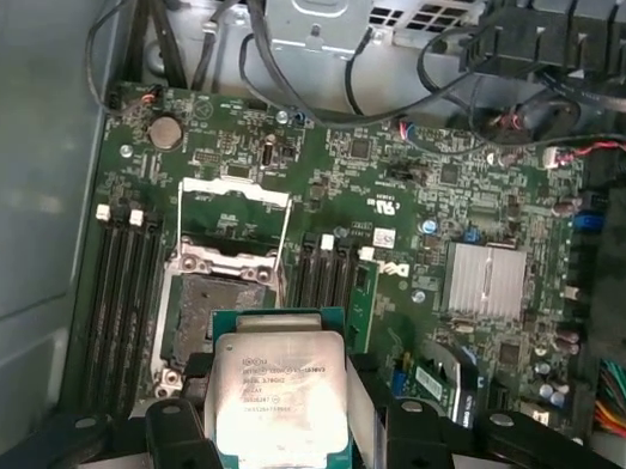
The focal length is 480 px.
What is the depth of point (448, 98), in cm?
29.7
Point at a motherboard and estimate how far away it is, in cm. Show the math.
Position in the image: (231, 205)
Opposite edges: (84, 245), (567, 302)
Span in pixels = √((567 − 84)² + (302 − 245)²) = 486 px
Actual span ≈ 30.4 cm
Depth = focal length × actual span / span in pixels = 480 × 30.4 / 486 = 30.0 cm
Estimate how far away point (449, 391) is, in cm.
22.4
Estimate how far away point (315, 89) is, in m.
0.315
